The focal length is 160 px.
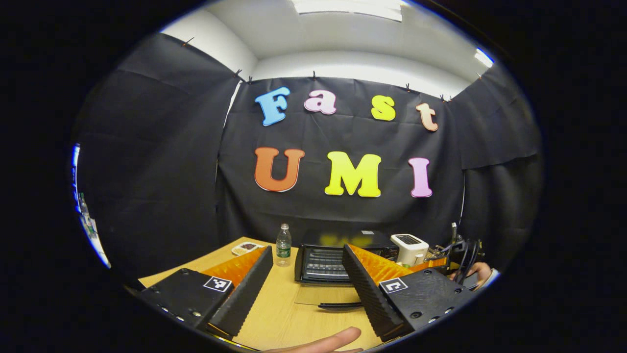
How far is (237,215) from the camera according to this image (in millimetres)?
879

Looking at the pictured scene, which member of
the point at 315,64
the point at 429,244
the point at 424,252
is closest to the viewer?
the point at 424,252

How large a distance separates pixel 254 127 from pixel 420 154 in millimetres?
1109

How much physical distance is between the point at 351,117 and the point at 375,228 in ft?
2.58

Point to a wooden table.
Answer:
[289,314]

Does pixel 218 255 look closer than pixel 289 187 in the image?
Yes

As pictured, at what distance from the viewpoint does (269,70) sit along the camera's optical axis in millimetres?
1105

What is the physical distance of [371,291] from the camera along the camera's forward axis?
65mm

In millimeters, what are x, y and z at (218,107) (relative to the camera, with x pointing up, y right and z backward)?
(527, -602, -775)

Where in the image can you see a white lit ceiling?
[352,34]

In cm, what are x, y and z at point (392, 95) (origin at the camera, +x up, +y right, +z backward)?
(72.2, 61.0, -91.1)

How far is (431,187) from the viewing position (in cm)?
77.9

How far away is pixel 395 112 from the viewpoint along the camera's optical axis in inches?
35.44

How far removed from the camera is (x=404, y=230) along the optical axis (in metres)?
0.77

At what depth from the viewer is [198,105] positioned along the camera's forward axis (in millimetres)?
624

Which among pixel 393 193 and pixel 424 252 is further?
pixel 393 193

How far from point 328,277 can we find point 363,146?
0.81 meters

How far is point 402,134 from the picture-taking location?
87.3 cm

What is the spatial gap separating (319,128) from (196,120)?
753 mm
